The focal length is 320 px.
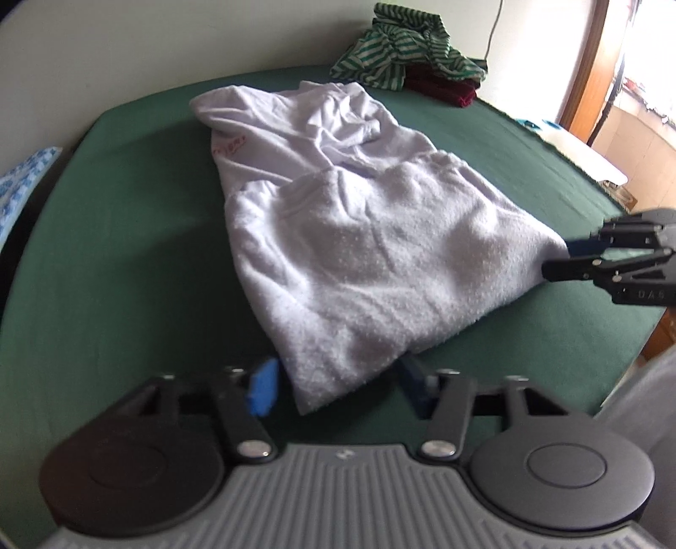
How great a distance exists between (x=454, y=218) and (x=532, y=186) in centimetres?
20.6

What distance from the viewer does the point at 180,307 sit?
6.66 inches

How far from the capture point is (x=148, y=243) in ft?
0.664

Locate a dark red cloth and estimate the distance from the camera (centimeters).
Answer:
(448, 86), 51.5 centimeters

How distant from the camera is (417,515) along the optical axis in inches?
1.74

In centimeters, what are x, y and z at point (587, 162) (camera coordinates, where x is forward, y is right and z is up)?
(79.9, 83.4, 41.0)

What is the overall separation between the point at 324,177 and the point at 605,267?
21.1cm

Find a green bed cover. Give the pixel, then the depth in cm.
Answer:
[126,253], 19.4 cm

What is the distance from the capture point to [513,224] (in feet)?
0.656

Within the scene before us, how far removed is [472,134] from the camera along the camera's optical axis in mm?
407

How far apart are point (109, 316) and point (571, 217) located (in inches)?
17.28

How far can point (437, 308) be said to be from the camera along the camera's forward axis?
16.2 cm

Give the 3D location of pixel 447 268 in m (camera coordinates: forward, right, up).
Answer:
(0.178, 0.059, 0.007)

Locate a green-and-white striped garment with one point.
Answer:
(401,50)

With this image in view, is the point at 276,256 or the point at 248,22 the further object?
the point at 248,22

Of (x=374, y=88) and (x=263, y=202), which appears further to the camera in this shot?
(x=374, y=88)

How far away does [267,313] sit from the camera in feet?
0.482

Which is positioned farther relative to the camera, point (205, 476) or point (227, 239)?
point (227, 239)

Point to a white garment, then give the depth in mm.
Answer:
[230,145], 276 mm

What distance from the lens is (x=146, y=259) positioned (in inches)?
7.55

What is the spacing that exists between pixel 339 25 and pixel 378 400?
806 millimetres
